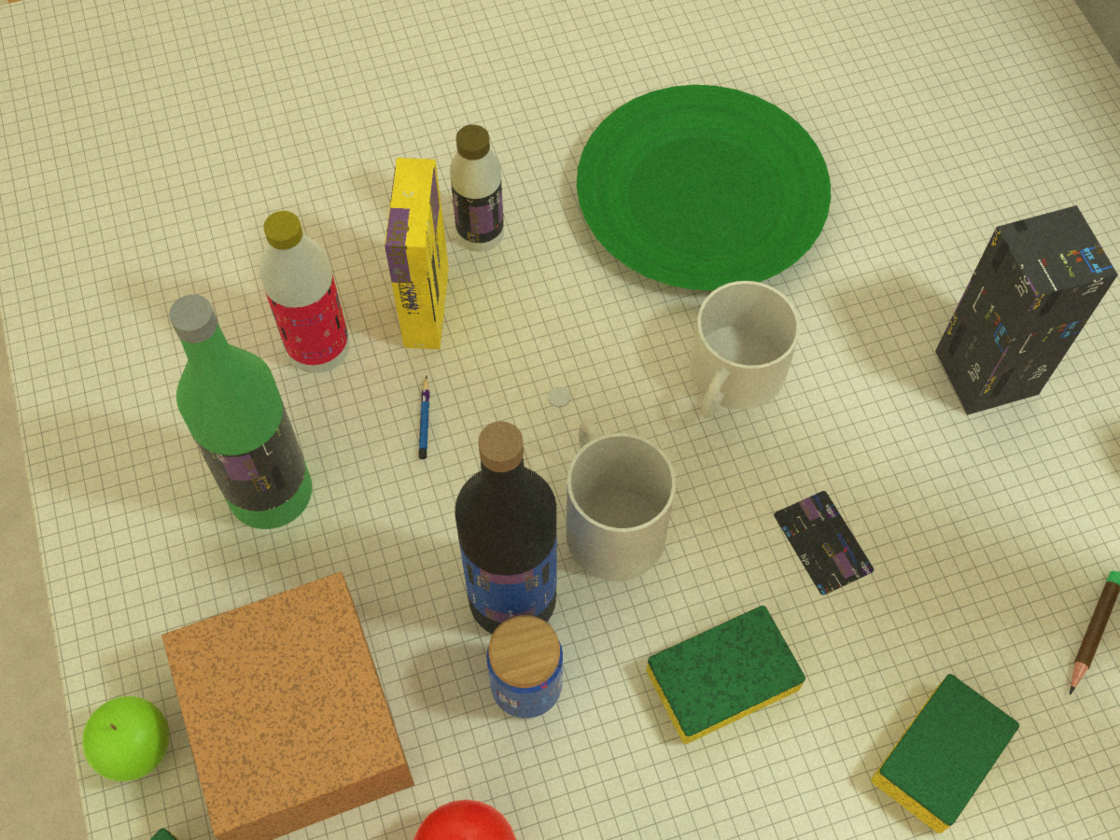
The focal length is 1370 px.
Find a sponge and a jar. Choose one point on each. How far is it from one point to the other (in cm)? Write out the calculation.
Sponge: at (724, 674), depth ≈ 111.9 cm
Jar: at (525, 666), depth ≈ 105.2 cm
Gap across the image ≈ 16.3 cm
Depth gap = 111.9 − 105.2 = 6.7 cm
Straight-line distance = √(gap across the image² + depth gap²) = √(16.3² + 6.7²) = 17.6 cm
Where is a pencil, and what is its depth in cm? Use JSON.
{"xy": [424, 421], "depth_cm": 125.2}
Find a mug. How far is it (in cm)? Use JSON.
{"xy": [618, 498], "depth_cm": 122.0}
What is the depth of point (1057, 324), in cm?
114.5
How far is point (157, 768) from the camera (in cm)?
111.3
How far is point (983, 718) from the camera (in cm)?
109.6
